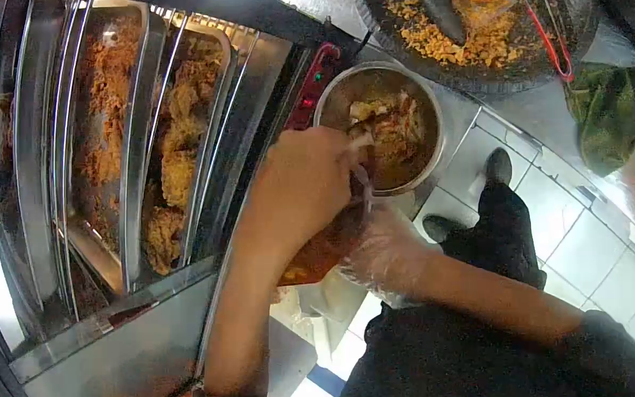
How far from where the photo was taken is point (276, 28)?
1.327 ft

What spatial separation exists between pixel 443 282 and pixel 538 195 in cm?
105.5

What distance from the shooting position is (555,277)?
3.554 ft

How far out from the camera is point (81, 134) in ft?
1.385

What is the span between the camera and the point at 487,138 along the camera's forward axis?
3.718 ft

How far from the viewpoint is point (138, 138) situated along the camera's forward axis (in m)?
0.325

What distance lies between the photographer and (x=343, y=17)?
48.9cm

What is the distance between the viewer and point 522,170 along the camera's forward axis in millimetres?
1082

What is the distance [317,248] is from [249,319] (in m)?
0.086

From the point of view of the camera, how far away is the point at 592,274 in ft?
3.285

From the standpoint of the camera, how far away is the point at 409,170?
0.465 metres

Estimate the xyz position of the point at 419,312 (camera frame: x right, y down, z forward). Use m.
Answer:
(0.097, 0.108, 0.290)

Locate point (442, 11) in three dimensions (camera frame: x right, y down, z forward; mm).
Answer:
(156, -250, 360)

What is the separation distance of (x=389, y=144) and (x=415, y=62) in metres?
0.121

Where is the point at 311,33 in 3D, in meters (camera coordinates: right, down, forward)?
(-0.011, -0.219, 0.399)

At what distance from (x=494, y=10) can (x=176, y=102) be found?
1.424ft

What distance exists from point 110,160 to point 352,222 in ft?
1.115
